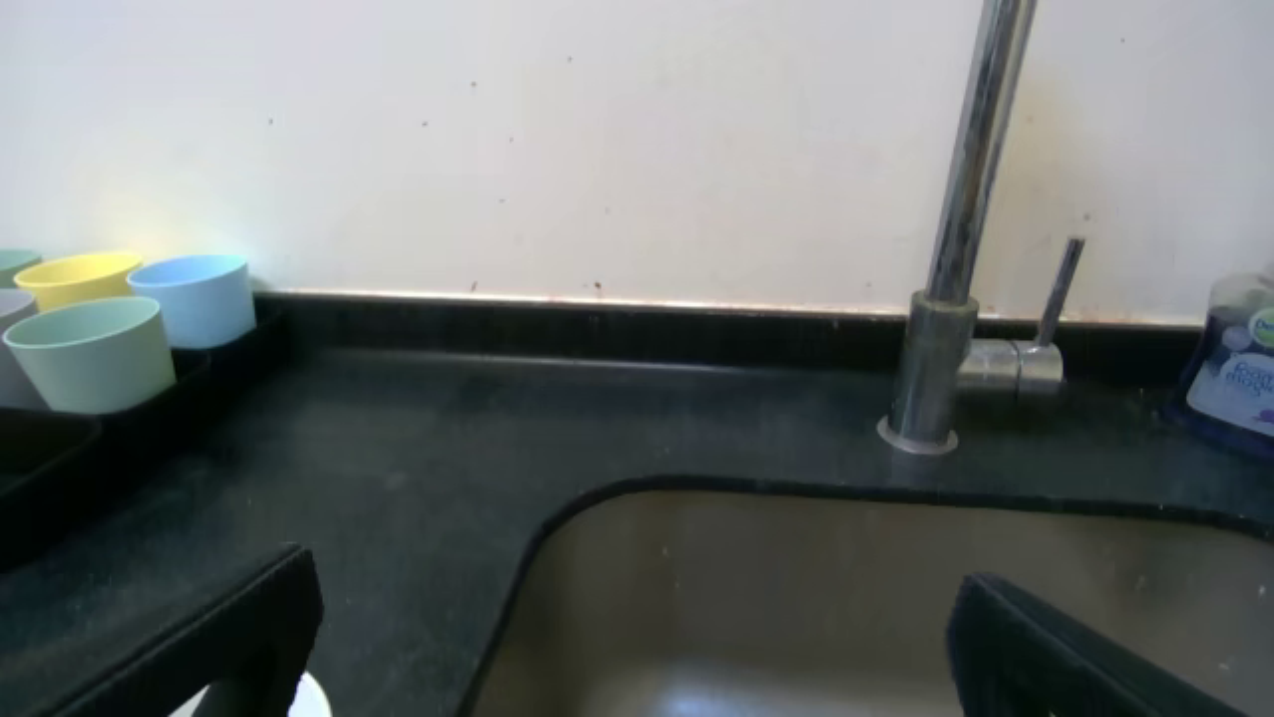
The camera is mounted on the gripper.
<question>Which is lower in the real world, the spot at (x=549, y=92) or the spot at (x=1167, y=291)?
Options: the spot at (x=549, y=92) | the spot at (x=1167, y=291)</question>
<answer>the spot at (x=1167, y=291)</answer>
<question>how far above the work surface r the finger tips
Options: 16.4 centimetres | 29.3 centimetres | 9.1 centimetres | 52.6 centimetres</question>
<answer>16.4 centimetres</answer>
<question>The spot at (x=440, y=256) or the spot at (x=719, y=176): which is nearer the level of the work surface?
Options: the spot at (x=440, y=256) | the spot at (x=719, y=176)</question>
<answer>the spot at (x=440, y=256)</answer>
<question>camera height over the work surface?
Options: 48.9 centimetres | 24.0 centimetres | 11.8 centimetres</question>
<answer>24.0 centimetres</answer>
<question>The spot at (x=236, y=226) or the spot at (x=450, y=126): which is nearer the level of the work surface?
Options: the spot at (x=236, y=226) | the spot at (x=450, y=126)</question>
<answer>the spot at (x=236, y=226)</answer>
